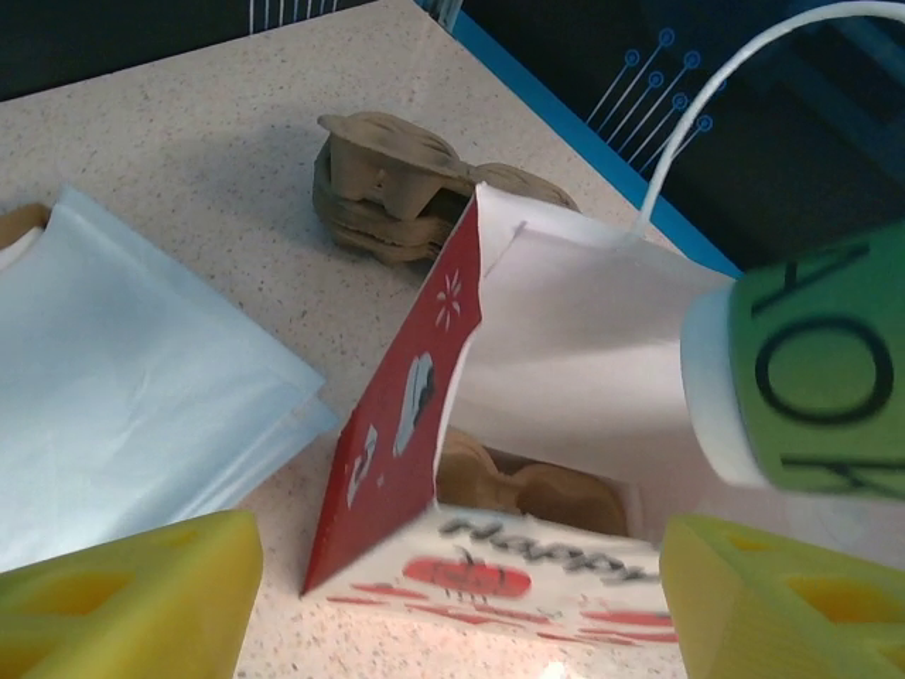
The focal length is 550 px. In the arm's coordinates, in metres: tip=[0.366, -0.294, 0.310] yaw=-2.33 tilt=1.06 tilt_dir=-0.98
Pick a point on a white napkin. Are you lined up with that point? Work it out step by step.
White napkin: pixel (152, 403)
Where the gripper would land if it went straight down: (291, 631)
Gap right in the image ≈ -0.102 m
Gap up in the image ≈ 0.113 m
Image right, in the arm's axes = (cos(yaw), sin(yaw)) = (cos(-2.33), sin(-2.33)) = (-0.688, -0.725)
Image up, in the arm's axes = (-sin(yaw), cos(yaw)) = (0.725, -0.688)
Move = gap right × image right + gap up × image up = -0.102 × (-0.688, -0.725) + 0.113 × (0.725, -0.688) = (0.152, -0.004) m
Goal = tip + move = (0.366, -0.294) + (0.152, -0.004) = (0.518, -0.298) m
Distance to move = √(0.152² + (-0.004)²) = 0.152 m
Lined up (within 0.02 m)? 0.152 ≥ 0.02, so no
